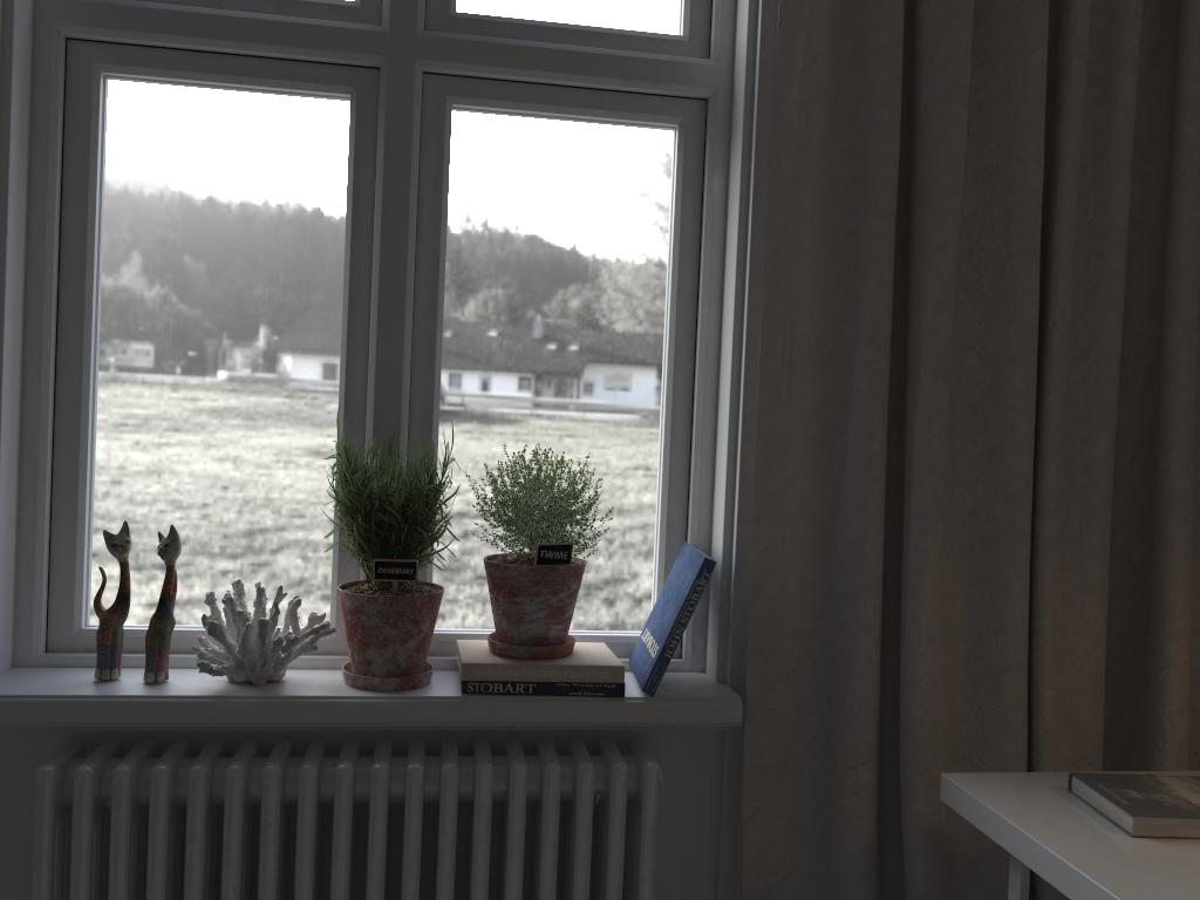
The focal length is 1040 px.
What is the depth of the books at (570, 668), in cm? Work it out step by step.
Edges: (457, 661), (623, 663)
Real size ≈ 25.0 cm
Apparent size = √((623 − 457)² + (663 − 661)²) = 166 px
Depth = focal length × real size / apparent size = 1040 × 25.0 / 166 = 156.6 cm
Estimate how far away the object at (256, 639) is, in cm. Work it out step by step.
Edges: (203, 628), (334, 628)
Real size ≈ 18.8 cm
Apparent size = 334 − 203 = 131 px
Depth = focal length × real size / apparent size = 1040 × 18.8 / 131 = 149.3 cm
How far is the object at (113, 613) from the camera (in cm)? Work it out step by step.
Edges: (112, 533), (110, 681)
Real size ≈ 21.3 cm
Apparent size = √((112 − 110)² + (681 − 533)²) = 148 px
Depth = focal length × real size / apparent size = 1040 × 21.3 / 148 = 149.7 cm
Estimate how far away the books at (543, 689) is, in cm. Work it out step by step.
Edges: (461, 688), (624, 690)
Real size ≈ 24.7 cm
Apparent size = √((624 − 461)² + (690 − 688)²) = 163 px
Depth = focal length × real size / apparent size = 1040 × 24.7 / 163 = 157.6 cm
